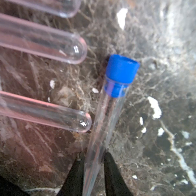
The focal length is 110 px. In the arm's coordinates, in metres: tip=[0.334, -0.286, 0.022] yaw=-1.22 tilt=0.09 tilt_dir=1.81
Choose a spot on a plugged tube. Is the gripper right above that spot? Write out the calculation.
Plugged tube: at (105, 118)
Going straight down, the gripper lands at: (93, 155)
Error right in the picture ≈ 0.009 m
Error up in the picture ≈ 0.038 m
Picture right, in the arm's axes = (cos(yaw), sin(yaw)) = (cos(-1.22), sin(-1.22)) = (0.344, -0.939)
Picture up, in the arm's axes = (-sin(yaw), cos(yaw)) = (0.939, 0.344)
Move = error right * picture right + error up * picture up = 0.009 * (0.344, -0.939) + 0.038 * (0.939, 0.344) = (0.039, 0.005) m
Goal = tip + move = (0.334, -0.286) + (0.039, 0.005) = (0.373, -0.281) m
Length of the move = sqrt(0.039^2 + 0.005^2) = 0.039 m
Lined up (within 0.02 m)? 0.039 >= 0.02, so no
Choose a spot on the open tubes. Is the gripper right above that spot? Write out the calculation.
Open tubes: at (15, 36)
Going straight down, the gripper lands at: (93, 155)
Error right in the picture ≈ -0.046 m
Error up in the picture ≈ 0.088 m
Picture right, in the arm's axes = (cos(yaw), sin(yaw)) = (cos(-1.22), sin(-1.22)) = (0.344, -0.939)
Picture up, in the arm's axes = (-sin(yaw), cos(yaw)) = (0.939, 0.344)
Move = error right * picture right + error up * picture up = -0.046 * (0.344, -0.939) + 0.088 * (0.939, 0.344) = (0.067, 0.073) m
Goal = tip + move = (0.334, -0.286) + (0.067, 0.073) = (0.401, -0.213) m
Length of the move = sqrt(0.067^2 + 0.073^2) = 0.099 m
Lined up (within 0.02 m)? 0.099 >= 0.02, so no
